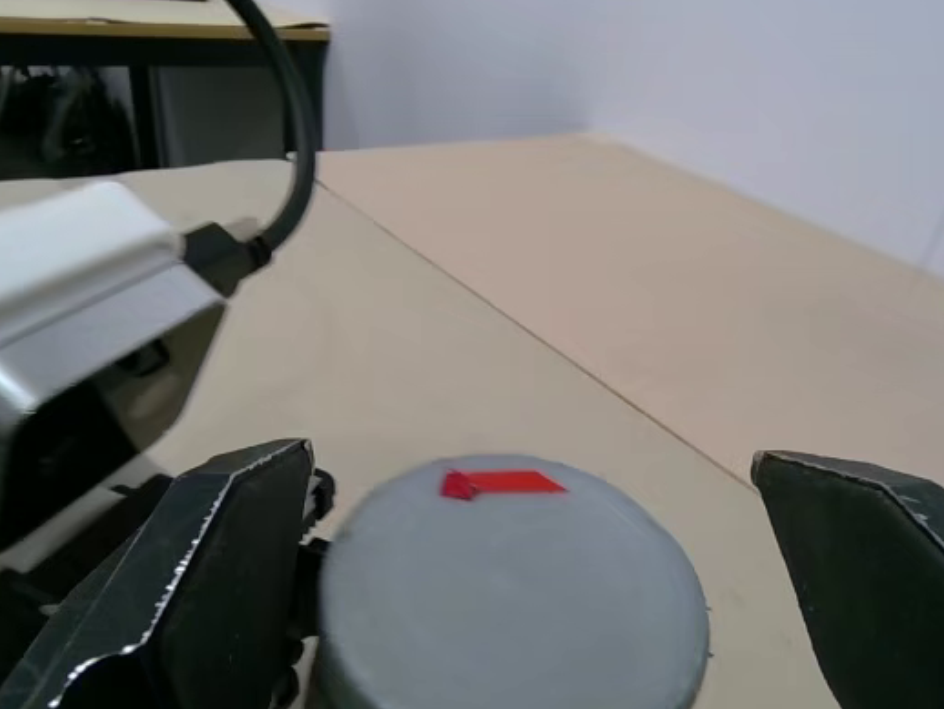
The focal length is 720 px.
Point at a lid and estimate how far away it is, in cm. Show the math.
Position in the image: (509, 607)
Edges: (321, 583), (709, 657)
Apparent size = √((709 − 321)² + (657 − 583)²) = 395 px
Real size ≈ 4.8 cm
Distance from the camera = focal length × real size ÷ apparent size = 720 × 4.8 ÷ 395 = 8.7 cm
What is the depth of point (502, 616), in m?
0.08
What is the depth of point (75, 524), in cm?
13.4
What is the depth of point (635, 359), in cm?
40.9
